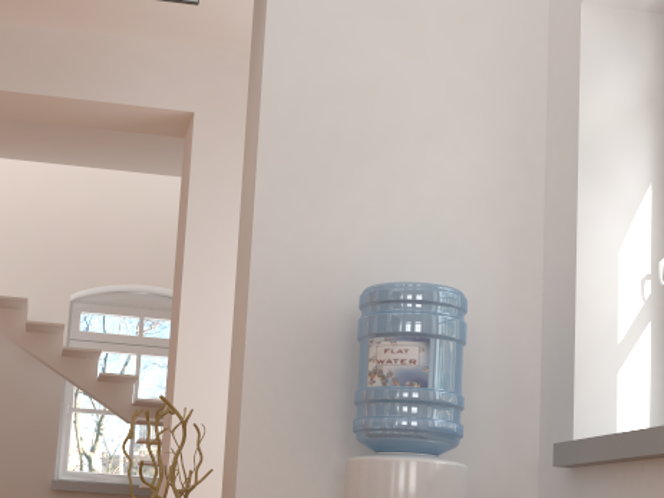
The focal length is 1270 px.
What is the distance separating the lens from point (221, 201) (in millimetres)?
7210

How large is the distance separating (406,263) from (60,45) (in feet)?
10.7

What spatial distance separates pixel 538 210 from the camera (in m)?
4.94

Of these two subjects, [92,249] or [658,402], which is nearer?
[658,402]

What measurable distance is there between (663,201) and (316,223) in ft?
4.12

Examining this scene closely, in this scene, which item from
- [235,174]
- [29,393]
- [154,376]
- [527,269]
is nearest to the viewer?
[527,269]

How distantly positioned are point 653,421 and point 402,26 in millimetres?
1748

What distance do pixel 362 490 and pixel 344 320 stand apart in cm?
72

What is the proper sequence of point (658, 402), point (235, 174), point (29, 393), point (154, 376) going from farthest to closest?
point (154, 376)
point (29, 393)
point (235, 174)
point (658, 402)

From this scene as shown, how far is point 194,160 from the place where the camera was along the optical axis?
723cm

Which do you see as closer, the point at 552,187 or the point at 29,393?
the point at 552,187

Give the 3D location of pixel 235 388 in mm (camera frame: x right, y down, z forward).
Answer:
(-356, 516, 4685)

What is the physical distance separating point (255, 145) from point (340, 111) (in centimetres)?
35

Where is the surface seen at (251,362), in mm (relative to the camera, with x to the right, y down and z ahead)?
(-290, 409, 4563)

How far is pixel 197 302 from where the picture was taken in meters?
7.06

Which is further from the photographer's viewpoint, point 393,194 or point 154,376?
point 154,376

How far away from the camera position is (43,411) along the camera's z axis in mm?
10566

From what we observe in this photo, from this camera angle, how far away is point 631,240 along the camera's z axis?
15.3ft

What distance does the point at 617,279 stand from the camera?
4620mm

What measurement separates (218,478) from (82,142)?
3.36 meters

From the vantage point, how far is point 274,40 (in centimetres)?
485

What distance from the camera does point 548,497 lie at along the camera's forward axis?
4601mm

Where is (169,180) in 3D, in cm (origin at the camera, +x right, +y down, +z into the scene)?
(-144, -61, 1125)
